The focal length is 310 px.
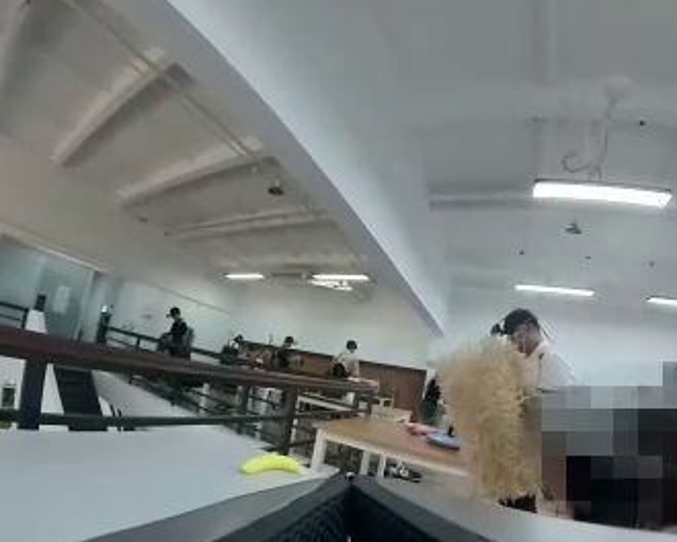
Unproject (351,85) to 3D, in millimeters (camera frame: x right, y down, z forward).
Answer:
(91, -1355, 2158)

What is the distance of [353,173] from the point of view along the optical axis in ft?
7.274

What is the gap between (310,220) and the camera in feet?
16.976

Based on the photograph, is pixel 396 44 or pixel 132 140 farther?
pixel 132 140

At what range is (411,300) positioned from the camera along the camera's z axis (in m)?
3.964

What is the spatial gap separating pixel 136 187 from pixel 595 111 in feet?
22.605

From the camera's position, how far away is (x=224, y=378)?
1.204 m

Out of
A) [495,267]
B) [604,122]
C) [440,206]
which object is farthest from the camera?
[495,267]

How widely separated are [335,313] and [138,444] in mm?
6053

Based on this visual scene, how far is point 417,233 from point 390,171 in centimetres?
110.7

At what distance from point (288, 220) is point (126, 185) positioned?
335.6 cm

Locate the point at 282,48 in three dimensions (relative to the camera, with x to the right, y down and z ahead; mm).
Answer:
(-290, -1169, 1489)

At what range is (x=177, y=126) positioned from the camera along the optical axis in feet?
12.933

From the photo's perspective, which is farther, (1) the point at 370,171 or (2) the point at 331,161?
(1) the point at 370,171

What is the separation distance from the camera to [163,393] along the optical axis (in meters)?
4.303

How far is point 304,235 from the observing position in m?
5.912

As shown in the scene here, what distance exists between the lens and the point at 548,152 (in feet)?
9.935

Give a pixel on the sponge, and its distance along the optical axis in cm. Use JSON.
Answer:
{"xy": [493, 417], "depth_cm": 13.3}
